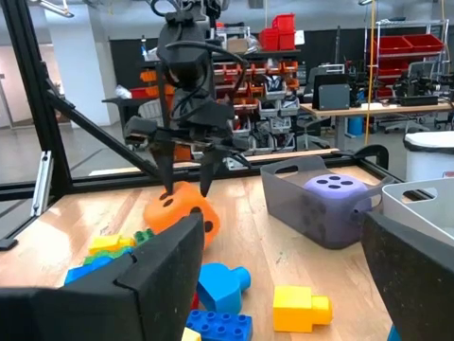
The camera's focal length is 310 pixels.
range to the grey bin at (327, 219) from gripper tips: 33.1 cm
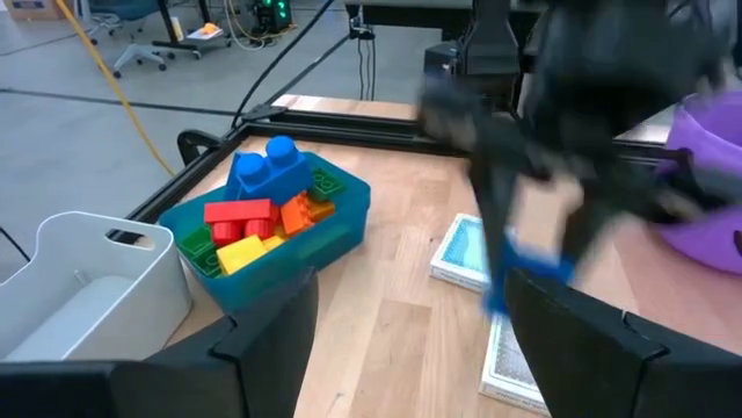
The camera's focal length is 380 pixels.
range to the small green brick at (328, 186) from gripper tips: 31.6 cm
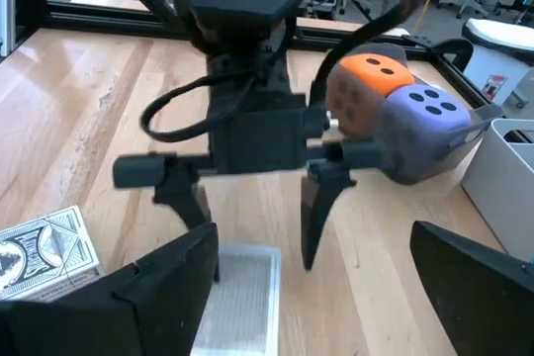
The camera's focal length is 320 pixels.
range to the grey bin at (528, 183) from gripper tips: 28.2 cm
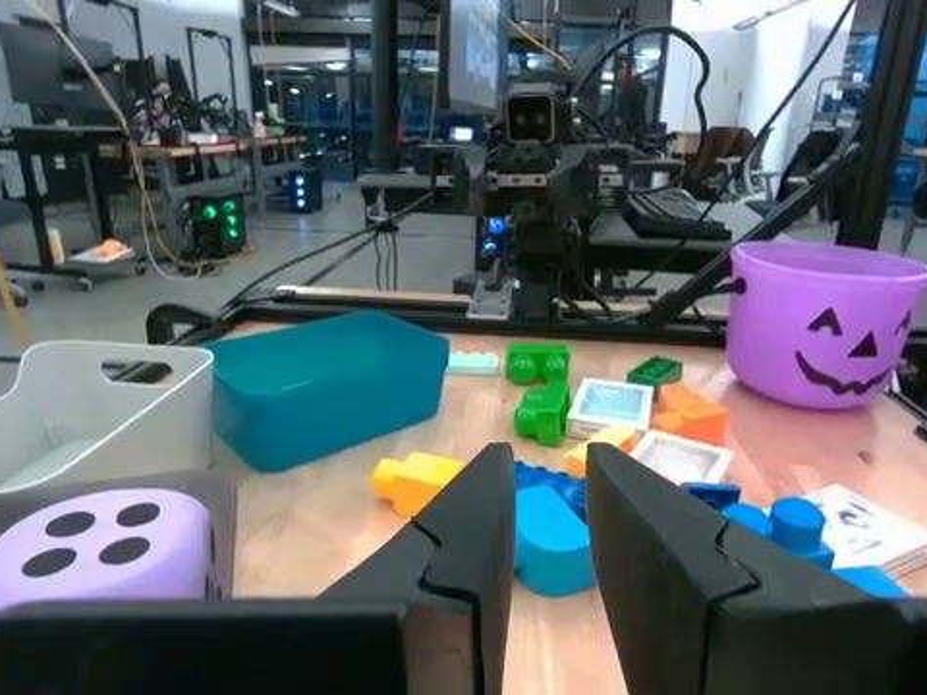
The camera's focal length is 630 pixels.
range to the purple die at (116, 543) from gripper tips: 21.3 cm
